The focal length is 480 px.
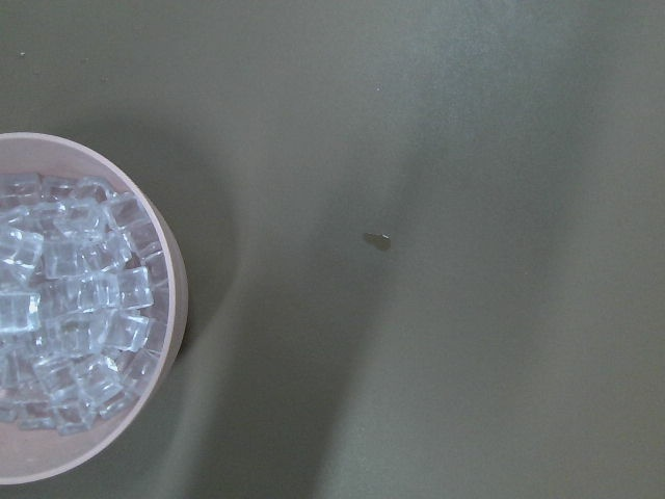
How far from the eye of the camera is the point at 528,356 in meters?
0.34

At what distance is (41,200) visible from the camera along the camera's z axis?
1.064 ft

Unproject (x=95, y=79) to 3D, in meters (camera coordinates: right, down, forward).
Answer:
(-0.193, -0.136, 0.388)

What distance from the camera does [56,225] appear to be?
312mm

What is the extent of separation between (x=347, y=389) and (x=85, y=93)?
1.026 ft

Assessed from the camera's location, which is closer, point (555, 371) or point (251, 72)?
point (555, 371)

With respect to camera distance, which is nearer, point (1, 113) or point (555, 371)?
point (555, 371)

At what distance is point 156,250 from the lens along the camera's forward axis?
317mm

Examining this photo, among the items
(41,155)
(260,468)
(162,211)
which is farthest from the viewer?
(162,211)

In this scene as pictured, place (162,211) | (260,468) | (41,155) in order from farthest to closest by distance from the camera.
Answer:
(162,211)
(260,468)
(41,155)

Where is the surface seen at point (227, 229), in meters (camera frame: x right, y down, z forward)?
(-0.082, -0.014, 0.369)

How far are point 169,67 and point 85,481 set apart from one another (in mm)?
326

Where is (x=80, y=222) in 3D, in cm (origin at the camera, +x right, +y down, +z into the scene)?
(-16.5, -1.6, 31.3)

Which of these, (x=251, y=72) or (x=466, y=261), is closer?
(x=466, y=261)

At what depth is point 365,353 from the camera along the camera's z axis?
352mm

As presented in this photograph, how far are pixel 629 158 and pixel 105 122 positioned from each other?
1.316 ft

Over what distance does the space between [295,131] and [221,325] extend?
0.16m

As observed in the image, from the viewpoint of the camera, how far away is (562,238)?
348 millimetres

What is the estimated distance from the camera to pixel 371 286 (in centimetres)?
35.6

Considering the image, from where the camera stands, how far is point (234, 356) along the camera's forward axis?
1.179 ft

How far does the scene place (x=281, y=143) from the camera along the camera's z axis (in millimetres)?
371

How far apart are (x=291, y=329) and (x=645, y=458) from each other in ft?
0.86

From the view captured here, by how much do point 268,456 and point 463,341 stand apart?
6.50 inches
